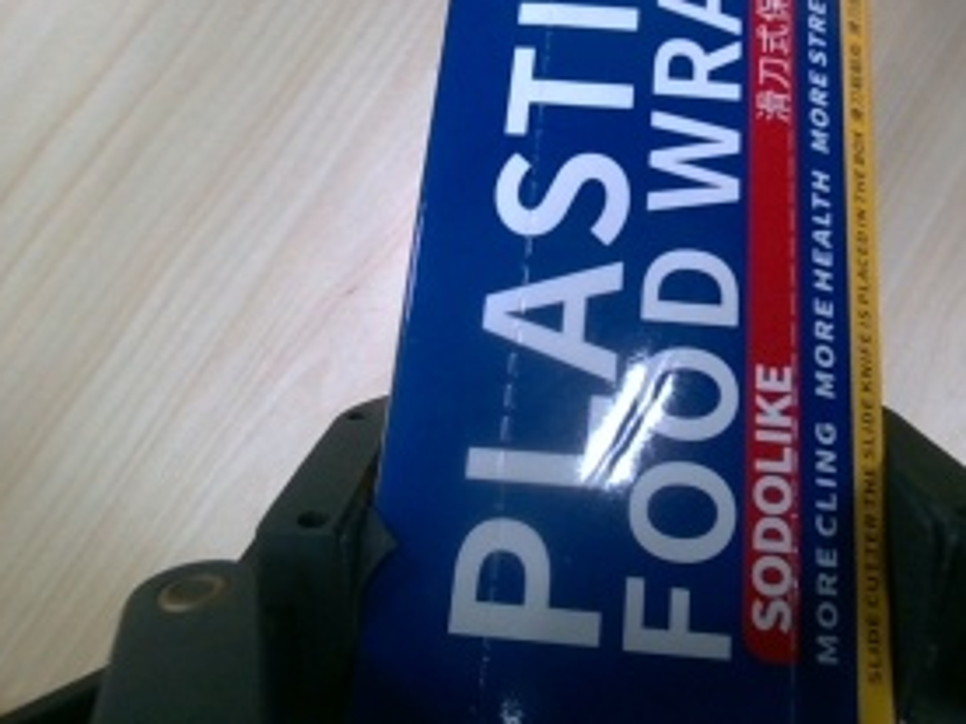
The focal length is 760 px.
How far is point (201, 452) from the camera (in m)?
0.243
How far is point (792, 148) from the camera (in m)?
0.091
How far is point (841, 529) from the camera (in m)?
0.079
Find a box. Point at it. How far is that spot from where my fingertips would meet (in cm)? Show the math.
Where the fingertips would meet: pixel (600, 449), depth ≈ 11.4 cm
Box: pixel (624, 666), depth ≈ 7.6 cm
Forward = object depth - fingertip depth = 7.6 - 11.4 = -3.8 cm
Right of the fingertips ≈ -0.1 cm
Down from the fingertips ≈ 1.9 cm
Distance = √(forward² + right² + down²) = √((-3.8)² + (-0.1)² + 1.9²) = 4.2 cm
